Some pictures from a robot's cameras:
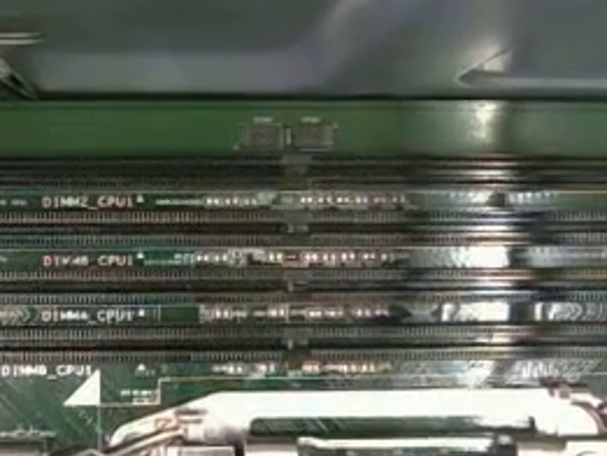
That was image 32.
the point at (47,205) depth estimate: 16.2 centimetres.
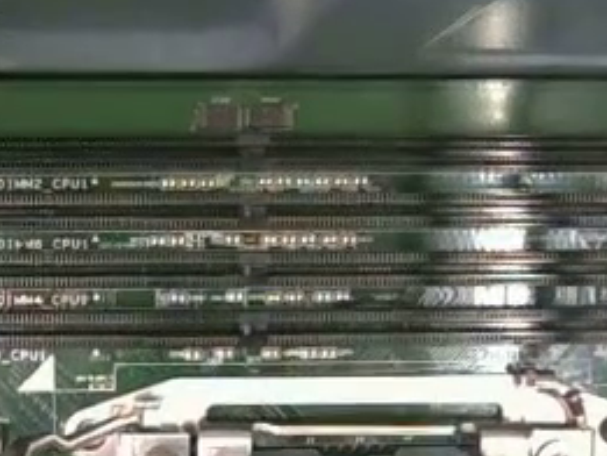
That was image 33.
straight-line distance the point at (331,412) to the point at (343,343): 1.3 centimetres.
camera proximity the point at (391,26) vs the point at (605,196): The point at (391,26).
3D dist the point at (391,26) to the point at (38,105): 6.3 centimetres.
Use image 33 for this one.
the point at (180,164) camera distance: 16.3 centimetres.
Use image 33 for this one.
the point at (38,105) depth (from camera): 16.0 centimetres.
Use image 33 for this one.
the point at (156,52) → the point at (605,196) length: 8.4 centimetres.
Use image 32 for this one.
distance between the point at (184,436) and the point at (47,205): 4.8 centimetres.
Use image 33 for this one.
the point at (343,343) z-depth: 16.7 centimetres.
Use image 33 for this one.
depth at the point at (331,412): 16.6 centimetres.
